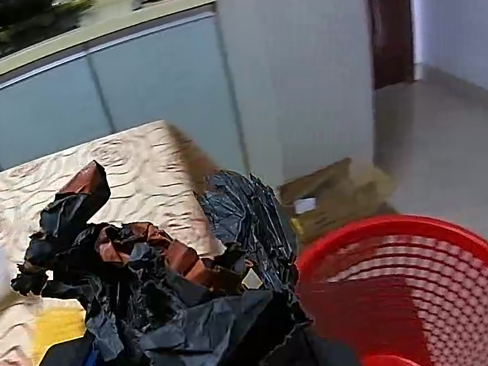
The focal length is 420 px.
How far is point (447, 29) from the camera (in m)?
1.786
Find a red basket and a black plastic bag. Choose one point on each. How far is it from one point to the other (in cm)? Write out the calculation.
Red basket: at (437, 313), depth ≈ 35.2 cm
Black plastic bag: at (194, 343), depth ≈ 8.8 cm
Gap across the image ≈ 24.7 cm
Depth gap = 35.2 - 8.8 = 26.4 cm
Straight-line distance = √(gap across the image² + depth gap²) = √(24.7² + 26.4²) = 36.2 cm
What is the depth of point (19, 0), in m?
1.028
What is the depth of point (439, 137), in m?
1.598
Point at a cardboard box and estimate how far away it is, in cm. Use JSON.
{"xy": [343, 192], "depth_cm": 108.0}
